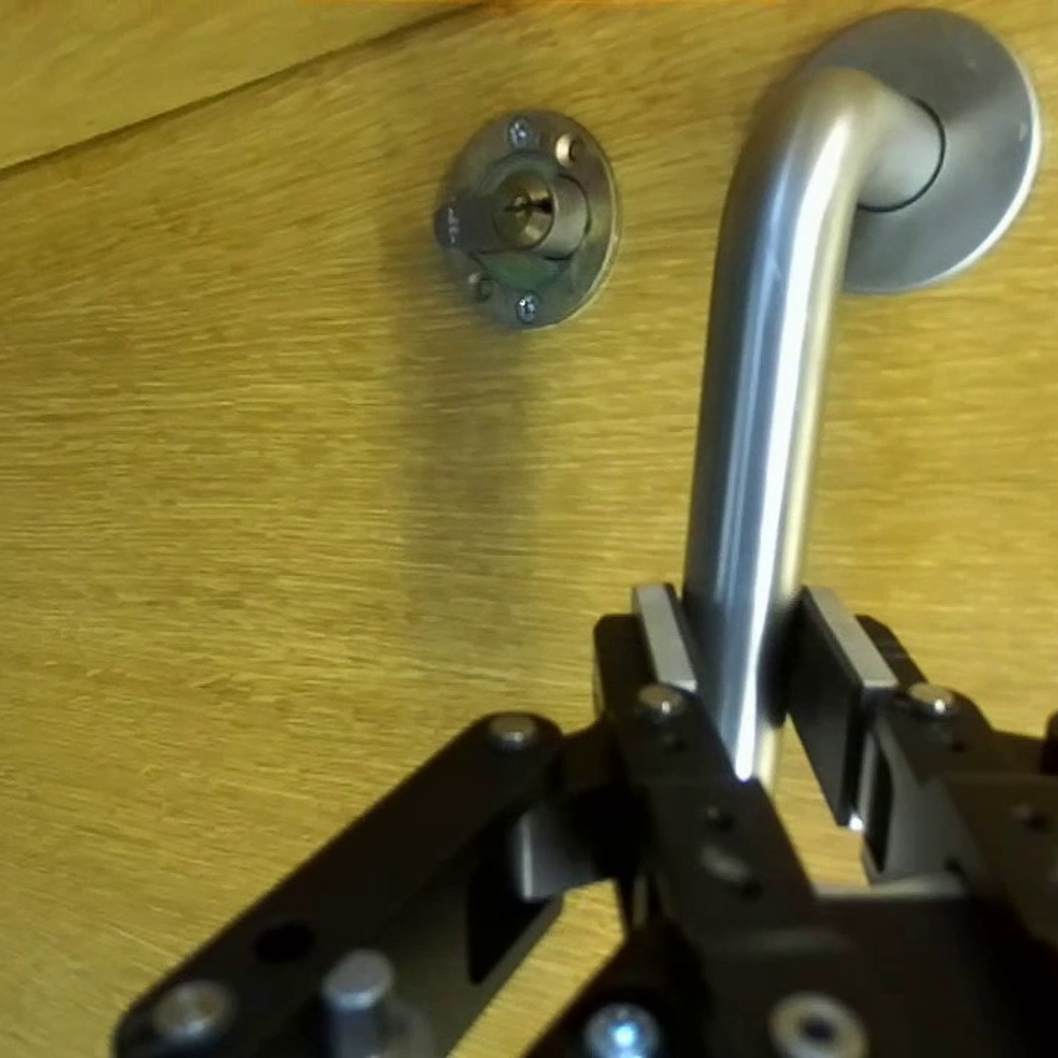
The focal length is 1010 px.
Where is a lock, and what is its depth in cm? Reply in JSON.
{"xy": [529, 193], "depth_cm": 21.3}
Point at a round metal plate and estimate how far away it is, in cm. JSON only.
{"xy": [922, 49], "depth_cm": 18.1}
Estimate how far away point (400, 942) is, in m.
0.090
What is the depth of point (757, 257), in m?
0.149
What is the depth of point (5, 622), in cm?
39.2
